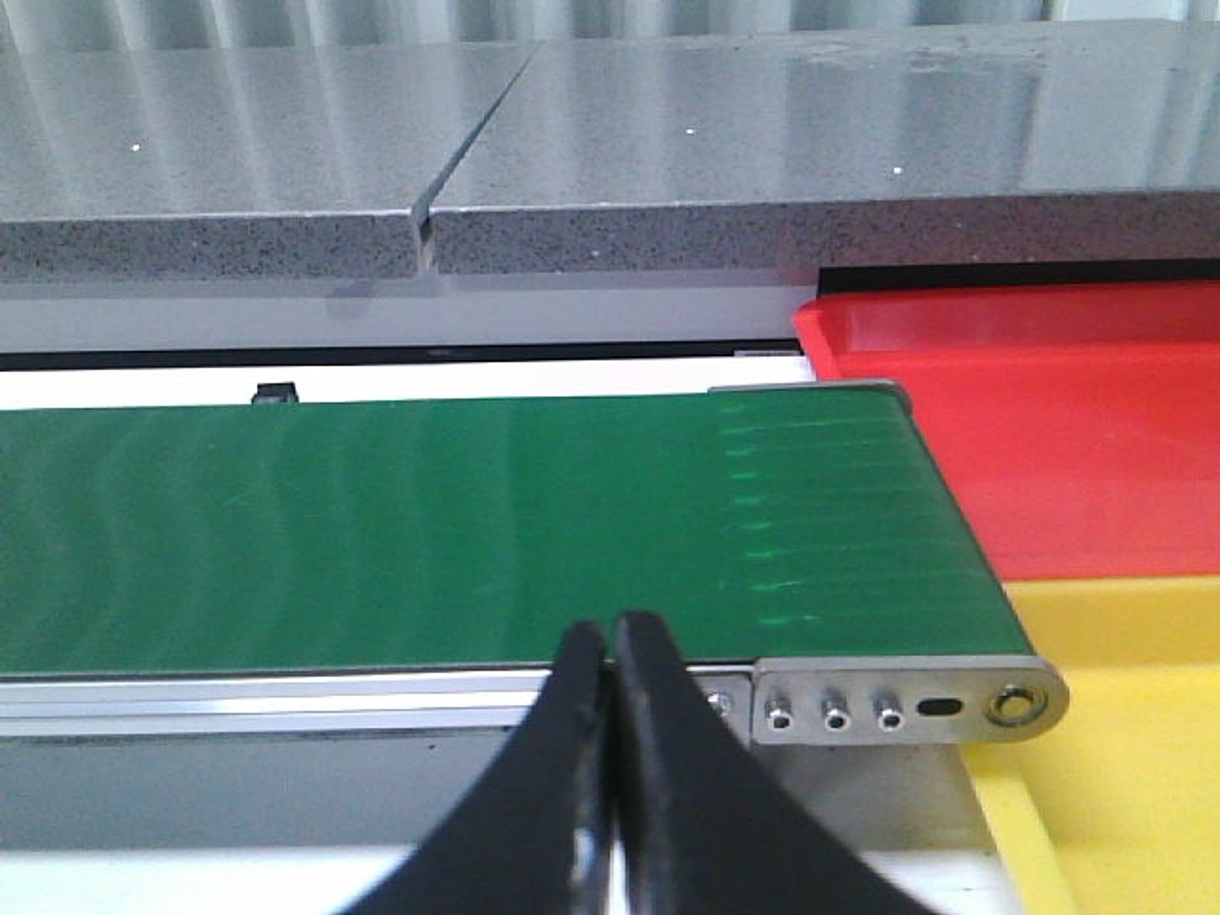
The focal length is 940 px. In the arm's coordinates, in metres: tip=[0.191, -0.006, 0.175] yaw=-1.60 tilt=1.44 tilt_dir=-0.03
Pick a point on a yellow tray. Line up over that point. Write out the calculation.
Yellow tray: pixel (1127, 708)
Where the gripper would land: below the picture
Error right in the picture: about 0.168 m
Error up in the picture: about 0.151 m
Picture right, in the arm's axes = (cos(yaw), sin(yaw)) = (cos(-1.60), sin(-1.60)) = (-0.029, -1.000)
Picture up, in the arm's axes = (-sin(yaw), cos(yaw)) = (1.000, -0.029)
Move = error right * picture right + error up * picture up = 0.168 * (-0.029, -1.000) + 0.151 * (1.000, -0.029) = (0.146, -0.172) m
Goal = tip + move = (0.191, -0.006) + (0.146, -0.172) = (0.337, -0.178) m
Distance to move = sqrt(0.146^2 + (-0.172)^2) = 0.226 m
Lined up already (within 0.02 m)? 0.226 >= 0.02, so no
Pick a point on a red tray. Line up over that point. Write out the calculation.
Red tray: pixel (1068, 420)
Where the gripper would land: below the picture
Error right in the picture: about 0.227 m
Error up in the picture: about 0.342 m
Picture right, in the arm's axes = (cos(yaw), sin(yaw)) = (cos(-1.60), sin(-1.60)) = (-0.029, -1.000)
Picture up, in the arm's axes = (-sin(yaw), cos(yaw)) = (1.000, -0.029)
Move = error right * picture right + error up * picture up = 0.227 * (-0.029, -1.000) + 0.342 * (1.000, -0.029) = (0.335, -0.237) m
Goal = tip + move = (0.191, -0.006) + (0.335, -0.237) = (0.526, -0.243) m
Distance to move = sqrt(0.335^2 + (-0.237)^2) = 0.410 m
Lined up already (within 0.02 m)? 0.410 >= 0.02, so no
